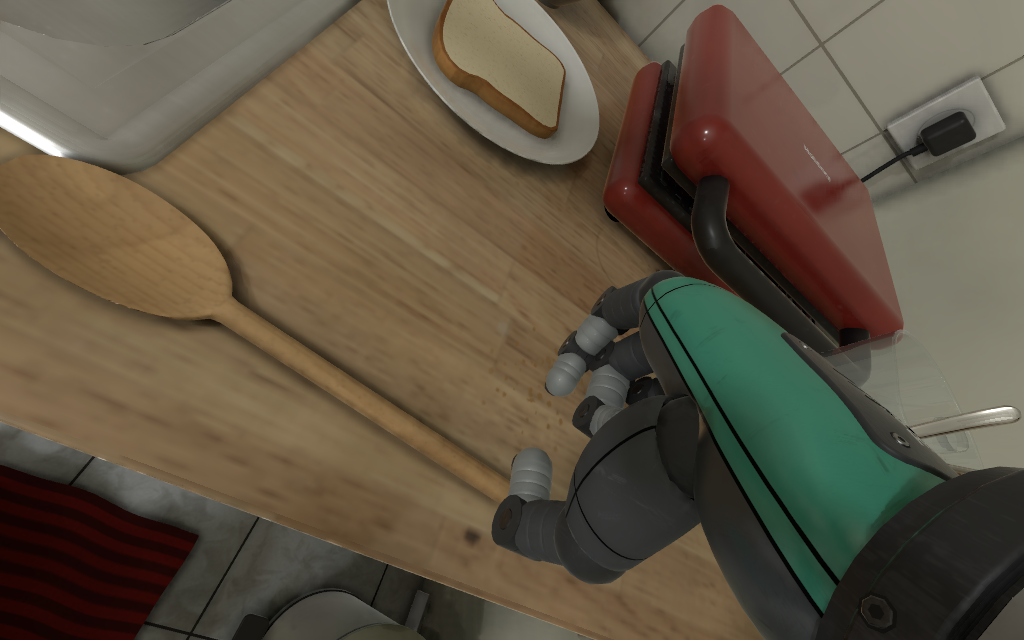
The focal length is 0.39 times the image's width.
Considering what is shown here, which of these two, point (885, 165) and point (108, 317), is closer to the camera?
point (108, 317)

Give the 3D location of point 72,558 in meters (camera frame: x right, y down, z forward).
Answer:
(-0.757, 0.411, 0.734)

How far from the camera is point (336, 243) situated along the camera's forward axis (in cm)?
22.7

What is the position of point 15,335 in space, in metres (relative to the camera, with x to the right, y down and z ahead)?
(-0.173, 0.005, 0.149)

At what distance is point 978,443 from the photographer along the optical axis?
1.303ft

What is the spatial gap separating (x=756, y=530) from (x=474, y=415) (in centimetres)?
18.4

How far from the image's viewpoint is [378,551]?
0.628ft

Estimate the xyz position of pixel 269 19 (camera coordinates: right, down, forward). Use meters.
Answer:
(-0.140, -0.173, 0.246)

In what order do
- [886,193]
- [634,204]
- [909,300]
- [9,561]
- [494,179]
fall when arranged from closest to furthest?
[494,179], [634,204], [909,300], [886,193], [9,561]

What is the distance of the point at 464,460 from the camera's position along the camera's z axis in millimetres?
216

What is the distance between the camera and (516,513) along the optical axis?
0.143 meters

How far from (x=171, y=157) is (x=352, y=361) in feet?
0.405

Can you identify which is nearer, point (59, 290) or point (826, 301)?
point (59, 290)

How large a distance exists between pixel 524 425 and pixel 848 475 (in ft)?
0.663

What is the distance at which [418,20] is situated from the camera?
308 millimetres

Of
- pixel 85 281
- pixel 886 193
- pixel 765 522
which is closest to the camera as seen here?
pixel 765 522

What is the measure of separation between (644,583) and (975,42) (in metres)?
0.648

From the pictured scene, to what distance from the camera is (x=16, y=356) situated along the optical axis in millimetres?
147

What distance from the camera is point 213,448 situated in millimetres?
170

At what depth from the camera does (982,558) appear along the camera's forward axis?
0.152 feet

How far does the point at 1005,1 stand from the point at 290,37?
0.665 meters

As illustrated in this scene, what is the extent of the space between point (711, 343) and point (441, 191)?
0.224m

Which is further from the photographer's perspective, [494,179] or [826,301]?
[826,301]
